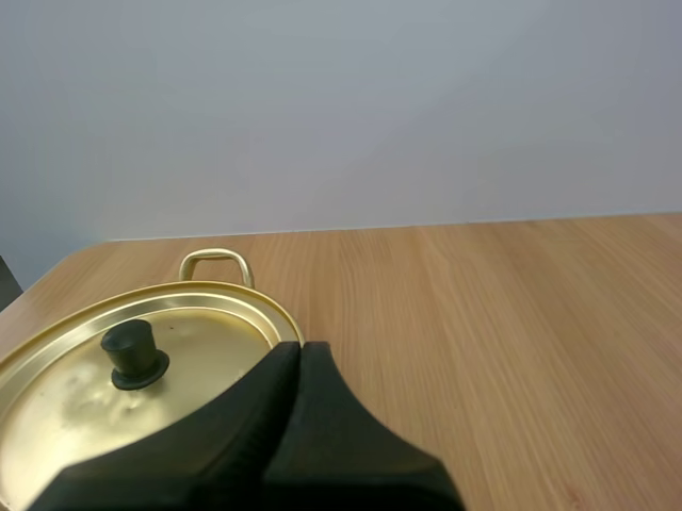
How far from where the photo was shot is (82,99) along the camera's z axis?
1.390 feet

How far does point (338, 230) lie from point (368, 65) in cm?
18.5

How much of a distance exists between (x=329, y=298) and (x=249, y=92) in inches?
8.91

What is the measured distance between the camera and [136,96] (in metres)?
0.42

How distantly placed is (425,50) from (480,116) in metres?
0.09

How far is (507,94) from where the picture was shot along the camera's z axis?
0.42 meters

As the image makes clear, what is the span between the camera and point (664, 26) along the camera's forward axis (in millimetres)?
389

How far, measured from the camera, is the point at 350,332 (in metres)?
0.34

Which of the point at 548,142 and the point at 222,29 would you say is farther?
the point at 548,142

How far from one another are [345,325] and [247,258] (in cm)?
16.1

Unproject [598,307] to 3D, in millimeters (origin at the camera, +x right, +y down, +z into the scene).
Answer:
(211, 44, 347)

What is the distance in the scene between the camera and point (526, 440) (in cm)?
24.5

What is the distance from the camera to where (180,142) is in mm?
448

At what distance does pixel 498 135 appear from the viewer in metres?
0.44

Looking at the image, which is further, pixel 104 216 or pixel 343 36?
pixel 104 216

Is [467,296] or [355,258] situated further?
[355,258]

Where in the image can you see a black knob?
(133,353)

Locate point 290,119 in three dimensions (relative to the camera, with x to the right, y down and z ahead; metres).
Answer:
(-0.061, -0.142, 0.436)
